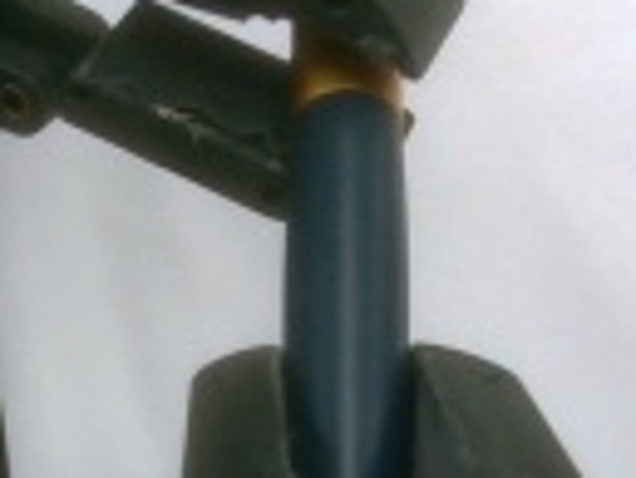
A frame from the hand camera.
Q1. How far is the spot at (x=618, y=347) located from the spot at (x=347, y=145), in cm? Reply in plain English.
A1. The straight-line distance between the spot at (x=618, y=347) and the spot at (x=347, y=145) is 21.8 cm.

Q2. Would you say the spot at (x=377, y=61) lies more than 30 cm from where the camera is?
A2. no

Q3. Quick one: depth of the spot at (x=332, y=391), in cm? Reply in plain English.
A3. The estimated depth of the spot at (x=332, y=391) from the camera is 9.5 cm.

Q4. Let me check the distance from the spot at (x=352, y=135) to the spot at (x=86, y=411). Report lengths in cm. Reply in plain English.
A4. The Euclidean distance from the spot at (x=352, y=135) to the spot at (x=86, y=411) measures 22.3 cm.

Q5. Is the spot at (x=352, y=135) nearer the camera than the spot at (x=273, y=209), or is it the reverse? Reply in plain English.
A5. For the spot at (x=352, y=135) versus the spot at (x=273, y=209), closer to the camera is the spot at (x=352, y=135).

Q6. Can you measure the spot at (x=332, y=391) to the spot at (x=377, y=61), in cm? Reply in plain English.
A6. The distance from the spot at (x=332, y=391) to the spot at (x=377, y=61) is 4.8 cm.

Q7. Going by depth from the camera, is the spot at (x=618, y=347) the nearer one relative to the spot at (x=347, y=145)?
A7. no

